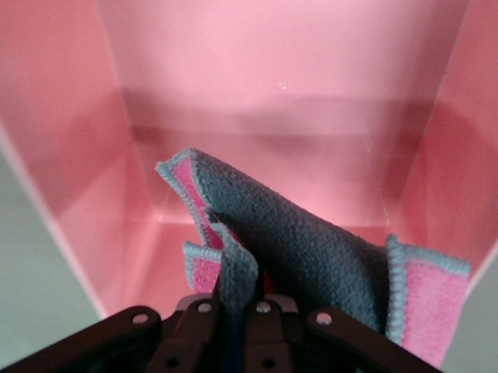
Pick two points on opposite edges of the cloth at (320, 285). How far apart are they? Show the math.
Actual size ≈ 10.0 cm
Opposite edges: (199, 235), (451, 340)
Size in pixels = √((451 - 199)² + (340 - 235)²) = 273 px
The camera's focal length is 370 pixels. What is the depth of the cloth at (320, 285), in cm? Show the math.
Depth = focal length · actual size / size in pixels = 370 · 10.0 / 273 = 13.6 cm
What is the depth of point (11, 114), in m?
0.16
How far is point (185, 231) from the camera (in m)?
0.34
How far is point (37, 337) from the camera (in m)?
0.51
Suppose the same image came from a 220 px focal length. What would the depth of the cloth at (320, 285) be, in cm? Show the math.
Depth = focal length · actual size / size in pixels = 220 · 10.0 / 273 = 8.1 cm
